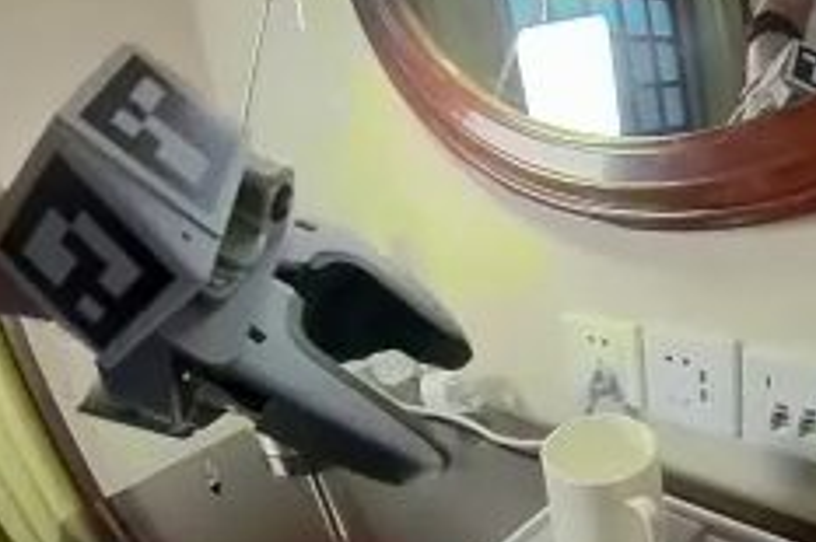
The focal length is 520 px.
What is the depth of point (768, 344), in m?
0.38
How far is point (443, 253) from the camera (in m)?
0.67
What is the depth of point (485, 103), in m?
0.50
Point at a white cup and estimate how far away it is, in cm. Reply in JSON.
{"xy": [597, 463], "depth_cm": 35.4}
